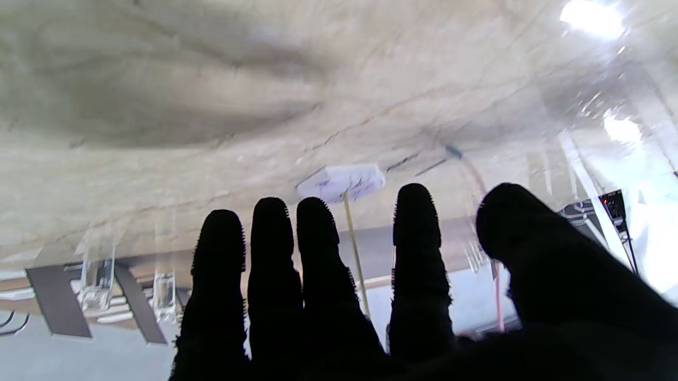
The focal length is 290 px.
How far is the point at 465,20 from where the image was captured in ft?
0.472

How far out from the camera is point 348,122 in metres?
0.212

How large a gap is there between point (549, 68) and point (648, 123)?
26.1 cm

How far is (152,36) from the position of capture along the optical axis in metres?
0.121

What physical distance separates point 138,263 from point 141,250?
0.295 ft

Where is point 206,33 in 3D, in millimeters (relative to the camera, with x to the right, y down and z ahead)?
(-57, -68, 124)

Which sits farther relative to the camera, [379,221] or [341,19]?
[379,221]

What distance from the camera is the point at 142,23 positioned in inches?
4.51

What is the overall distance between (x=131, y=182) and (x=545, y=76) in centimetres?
32.9

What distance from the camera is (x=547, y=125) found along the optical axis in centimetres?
28.4

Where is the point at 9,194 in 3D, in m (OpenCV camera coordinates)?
(-0.256, 0.003, 0.220)

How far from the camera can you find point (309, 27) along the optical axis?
0.131m

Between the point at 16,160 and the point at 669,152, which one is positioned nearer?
the point at 16,160

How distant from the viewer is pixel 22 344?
0.445m

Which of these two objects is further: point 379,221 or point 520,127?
point 379,221

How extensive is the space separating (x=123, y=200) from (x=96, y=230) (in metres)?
0.109

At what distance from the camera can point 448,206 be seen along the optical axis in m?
0.580

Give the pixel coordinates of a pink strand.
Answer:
(480, 182)
